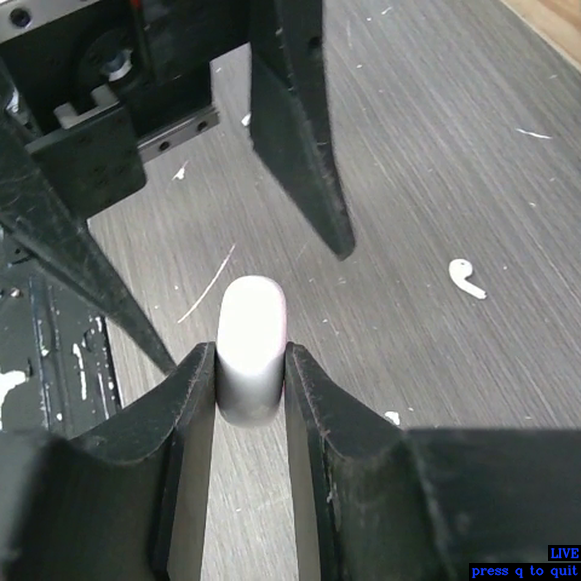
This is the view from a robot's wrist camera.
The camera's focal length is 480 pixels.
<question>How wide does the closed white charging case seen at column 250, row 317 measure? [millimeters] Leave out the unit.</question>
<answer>19</answer>
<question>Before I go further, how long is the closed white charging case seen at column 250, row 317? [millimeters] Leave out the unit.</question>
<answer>45</answer>
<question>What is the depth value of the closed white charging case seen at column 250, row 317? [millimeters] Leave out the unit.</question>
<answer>137</answer>
